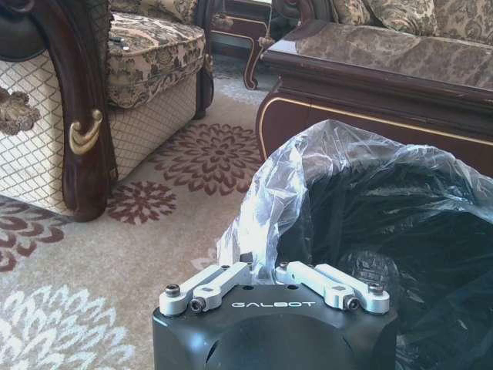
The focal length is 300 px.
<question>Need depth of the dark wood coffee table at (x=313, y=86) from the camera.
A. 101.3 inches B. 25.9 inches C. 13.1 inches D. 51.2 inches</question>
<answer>B</answer>
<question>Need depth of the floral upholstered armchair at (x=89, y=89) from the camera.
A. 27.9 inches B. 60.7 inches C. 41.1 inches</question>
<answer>A</answer>
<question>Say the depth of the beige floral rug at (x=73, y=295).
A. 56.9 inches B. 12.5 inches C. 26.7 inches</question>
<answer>C</answer>
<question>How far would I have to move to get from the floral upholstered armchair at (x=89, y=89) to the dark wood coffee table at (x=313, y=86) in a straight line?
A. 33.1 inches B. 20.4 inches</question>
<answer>B</answer>
